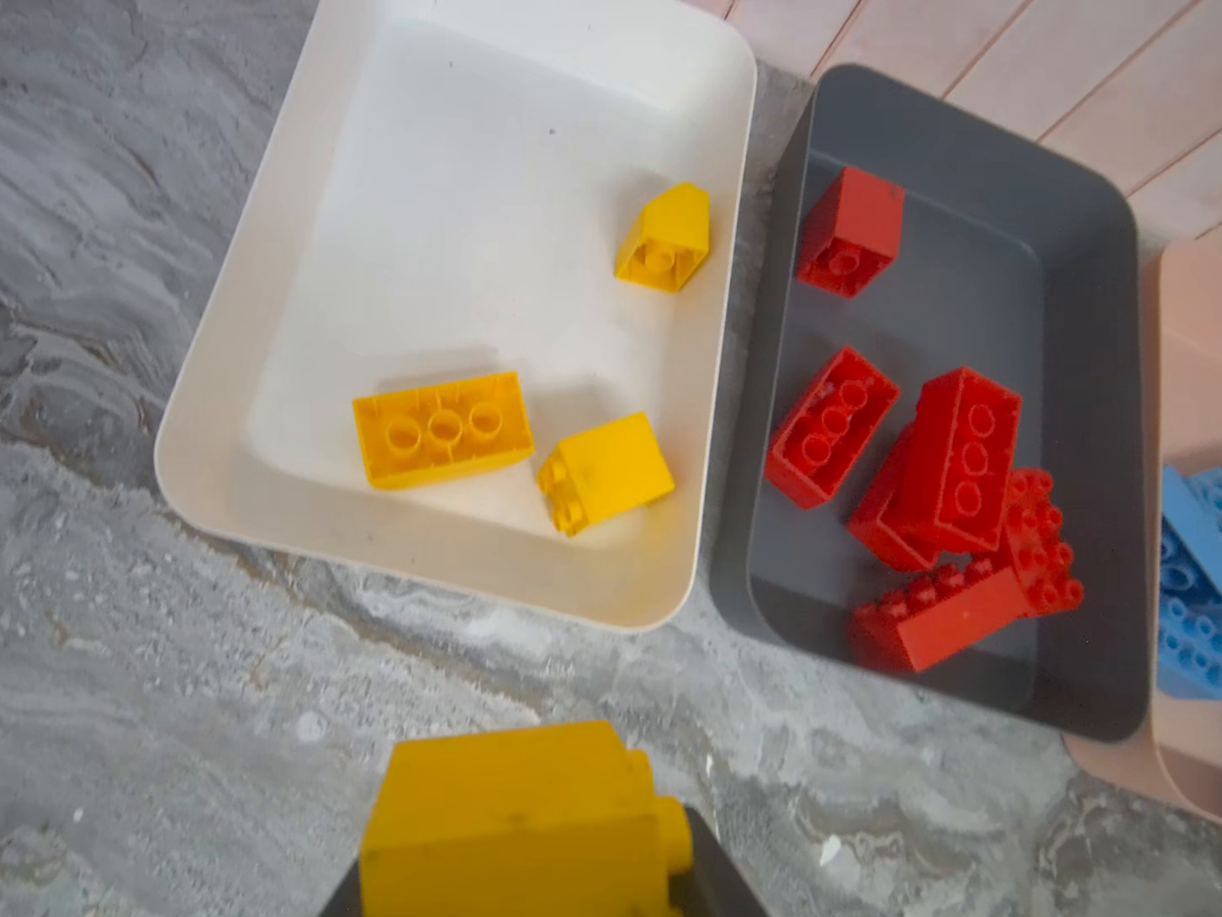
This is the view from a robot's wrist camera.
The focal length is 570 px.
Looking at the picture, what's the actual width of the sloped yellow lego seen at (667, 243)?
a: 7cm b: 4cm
b
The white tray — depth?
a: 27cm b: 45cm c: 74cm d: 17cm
a
